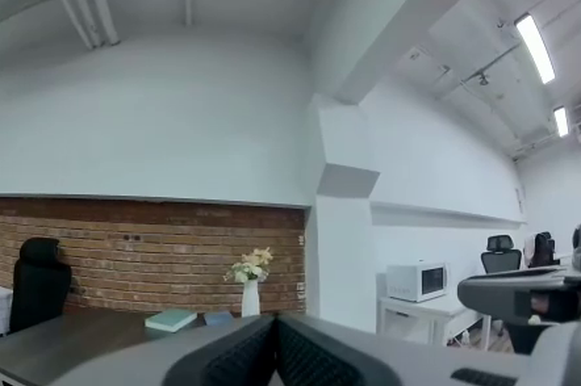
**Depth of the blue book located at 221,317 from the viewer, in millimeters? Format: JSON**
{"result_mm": 998}

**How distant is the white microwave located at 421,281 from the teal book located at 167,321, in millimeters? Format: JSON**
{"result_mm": 1493}

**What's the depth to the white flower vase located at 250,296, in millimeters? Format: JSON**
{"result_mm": 947}

